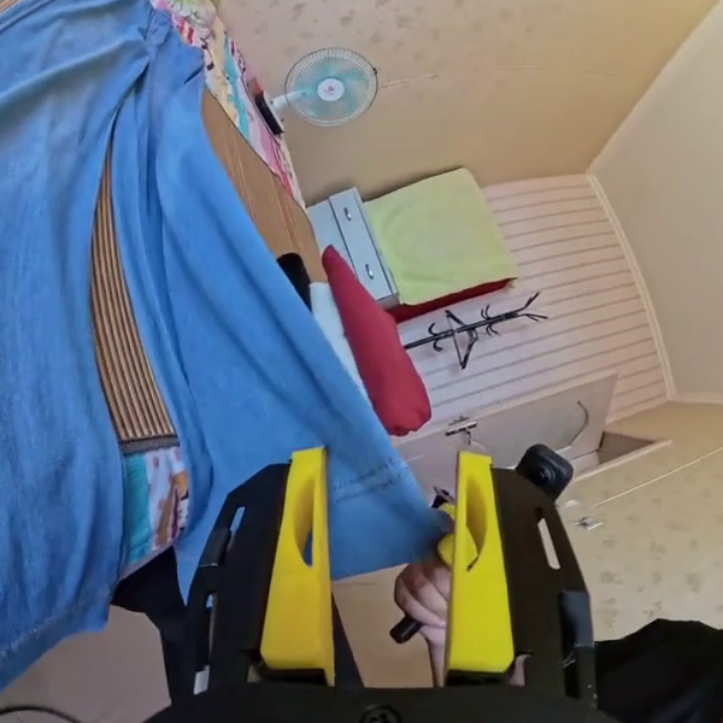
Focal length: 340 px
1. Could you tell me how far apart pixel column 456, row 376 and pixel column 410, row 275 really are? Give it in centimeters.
76.9 centimeters
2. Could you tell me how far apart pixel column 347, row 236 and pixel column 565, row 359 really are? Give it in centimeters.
174.1 centimeters
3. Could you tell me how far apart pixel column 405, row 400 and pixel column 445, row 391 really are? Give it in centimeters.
176.0 centimeters
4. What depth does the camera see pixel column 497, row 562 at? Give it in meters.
0.068 meters
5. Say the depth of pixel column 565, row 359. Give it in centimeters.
226.2 centimeters
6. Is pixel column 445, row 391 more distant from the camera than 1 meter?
yes
